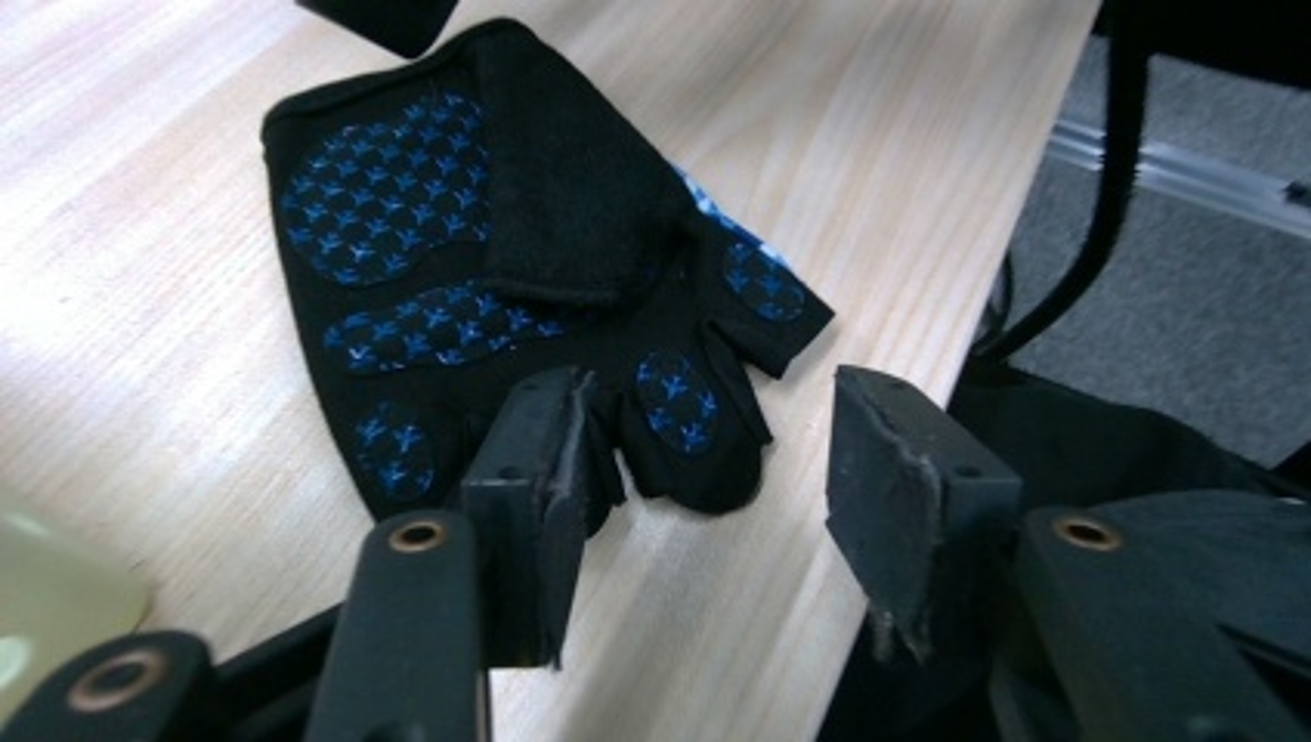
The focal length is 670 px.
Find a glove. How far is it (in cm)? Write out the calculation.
Pixel: (502, 248)
Endpoints: (314, 377), (731, 220)
Span in the image = √((731 - 314)² + (377 - 220)²) = 446 px
True span ≈ 8.4 cm
Distance from the camera = focal length × true span / span in the image = 670 × 8.4 / 446 = 12.6 cm
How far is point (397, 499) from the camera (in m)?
0.109
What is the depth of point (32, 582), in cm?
8.6
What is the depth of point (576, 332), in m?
0.126
